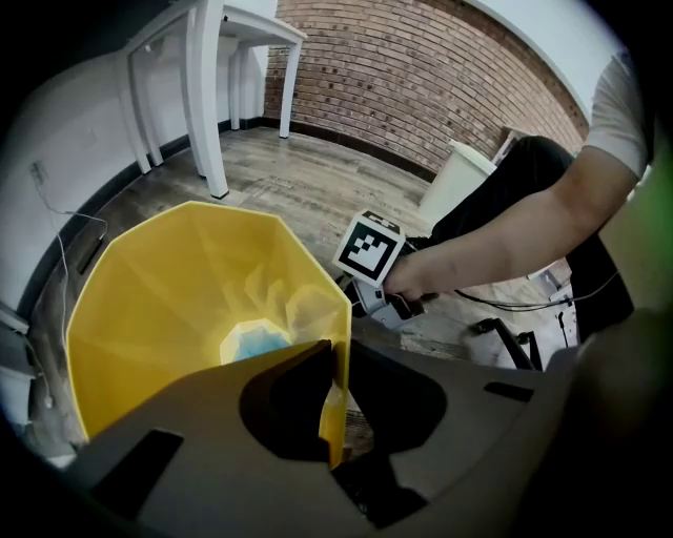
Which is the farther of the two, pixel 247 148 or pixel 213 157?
pixel 247 148

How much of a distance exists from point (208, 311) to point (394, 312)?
0.250 m

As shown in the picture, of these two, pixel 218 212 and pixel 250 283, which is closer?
pixel 218 212

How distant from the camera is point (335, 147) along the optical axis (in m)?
1.068

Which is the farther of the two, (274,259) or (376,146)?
(376,146)

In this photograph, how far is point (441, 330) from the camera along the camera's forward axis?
0.432 meters

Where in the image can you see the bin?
[158, 305]

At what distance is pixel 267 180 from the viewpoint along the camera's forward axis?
0.640 metres

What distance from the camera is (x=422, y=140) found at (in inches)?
36.91

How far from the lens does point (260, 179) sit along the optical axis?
63.3 cm

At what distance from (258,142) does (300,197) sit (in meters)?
0.746

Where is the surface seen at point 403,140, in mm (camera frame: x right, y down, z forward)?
(516, -965, 985)

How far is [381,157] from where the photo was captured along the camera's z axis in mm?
1126

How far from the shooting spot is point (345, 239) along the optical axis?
0.596 ft

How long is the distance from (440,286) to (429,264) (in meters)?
0.038

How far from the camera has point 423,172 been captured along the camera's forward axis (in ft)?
3.651

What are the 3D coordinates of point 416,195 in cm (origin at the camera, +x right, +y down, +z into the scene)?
(52.3, -45.0, 92.0)

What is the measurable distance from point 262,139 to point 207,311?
1298 mm
